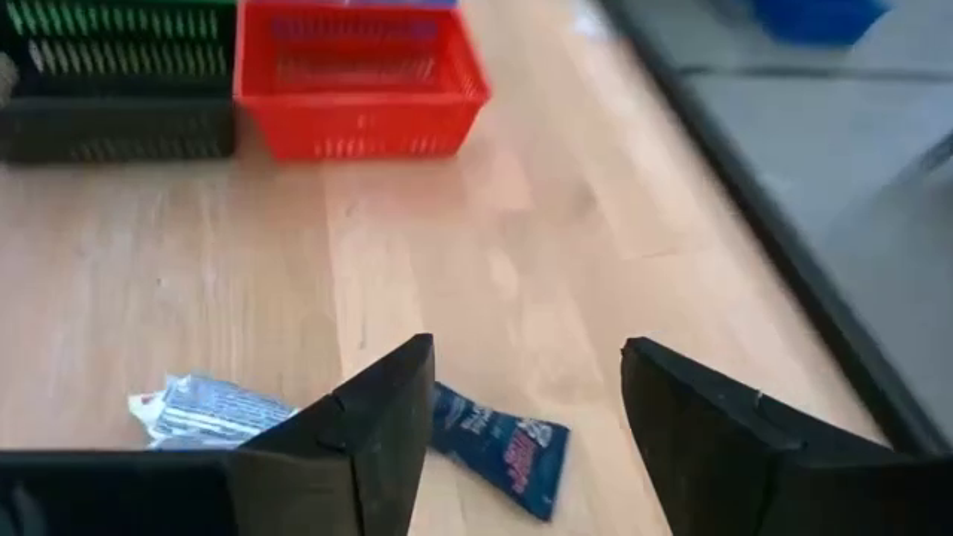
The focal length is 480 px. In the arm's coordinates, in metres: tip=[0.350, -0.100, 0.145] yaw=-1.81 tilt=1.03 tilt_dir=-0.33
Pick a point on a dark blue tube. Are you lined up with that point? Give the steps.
Dark blue tube: pixel (508, 445)
Spot straight below the gripper: (455, 503)
Offset right in the image: about 0.022 m
Offset up in the image: about 0.022 m
Image right, in the arm's axes = (cos(yaw), sin(yaw)) = (cos(-1.81), sin(-1.81)) = (-0.237, -0.972)
Image up, in the arm's axes = (-sin(yaw), cos(yaw)) = (0.972, -0.237)
Move = offset right * image right + offset up * image up = 0.022 * (-0.237, -0.972) + 0.022 * (0.972, -0.237) = (0.016, -0.027) m
Goal = tip + move = (0.350, -0.100) + (0.016, -0.027) = (0.366, -0.127) m
Length of the move = sqrt(0.016^2 + (-0.027)^2) = 0.031 m
Lined up (within 0.02 m)? 0.031 >= 0.02, so no
